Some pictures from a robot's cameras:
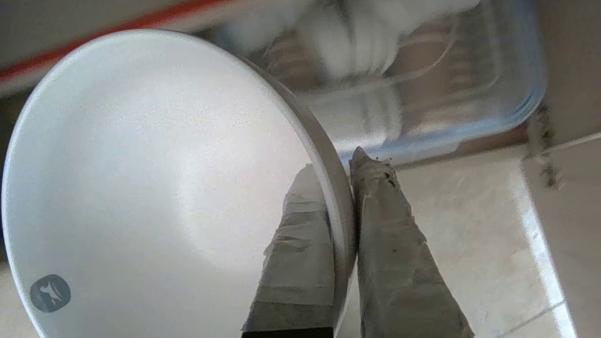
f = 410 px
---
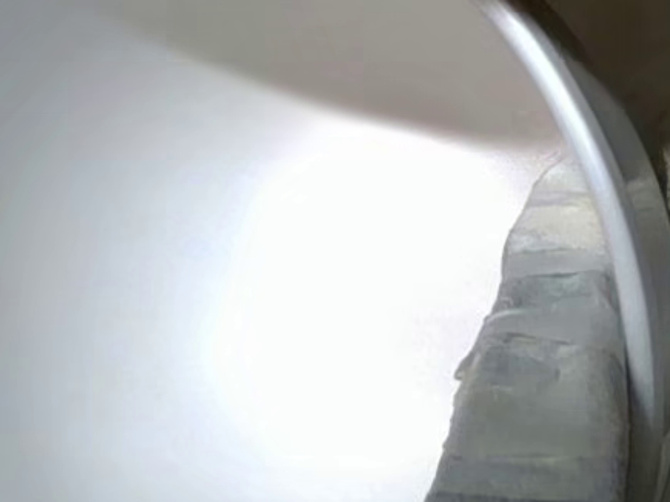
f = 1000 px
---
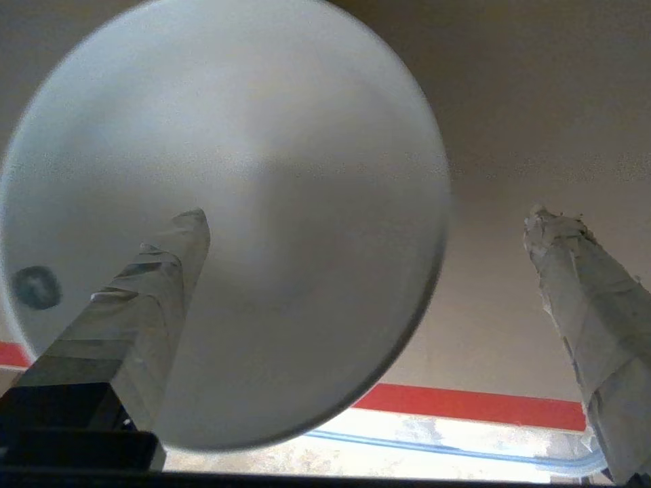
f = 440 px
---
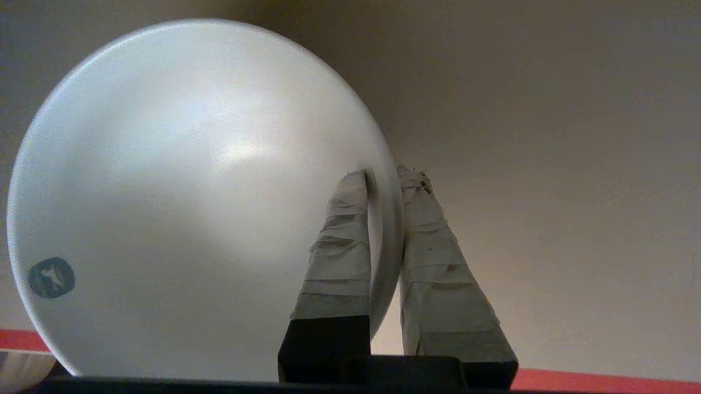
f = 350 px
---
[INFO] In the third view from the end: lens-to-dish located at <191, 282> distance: 168 mm
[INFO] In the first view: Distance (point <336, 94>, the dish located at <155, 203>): 298 mm
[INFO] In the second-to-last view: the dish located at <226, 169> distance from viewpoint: 159 mm
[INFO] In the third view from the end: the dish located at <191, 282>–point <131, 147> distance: 23 mm
